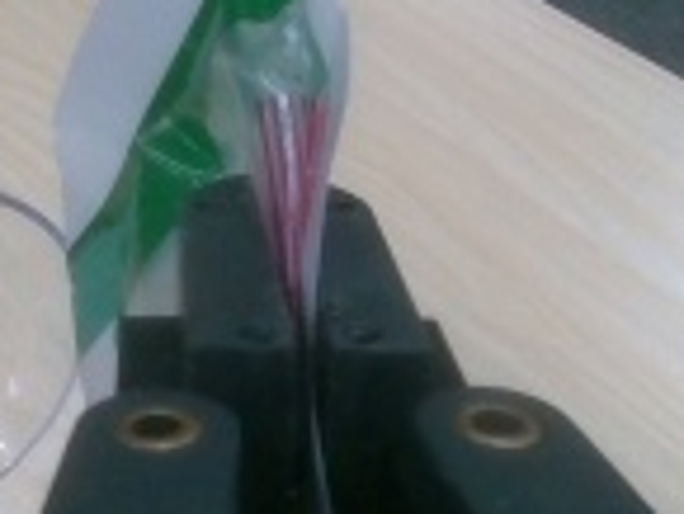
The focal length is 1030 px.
please estimate depth for the bag at (209, 68)
(Unit: m) 0.127m
Between the bag at (209, 68) and pixel (389, 49), what's the distance, in m? 0.376m
Estimate depth: pixel (662, 323). (Unit: m) 0.406m
Has pixel (417, 91) got more than 0.3m of space between it and the camera? (Y/N) Y
how far away is pixel (384, 285) from the camera in this shot
(Unit: m) 0.091m
Tell me how far into the scene pixel (375, 200) sits, measured from the camera. (Unit: m) 0.427m
How far off is pixel (389, 49) from whoever took this picture, in m? 0.493m
I need to know: is pixel (158, 124) nearer the camera than pixel (370, 365) is? (Y/N) N
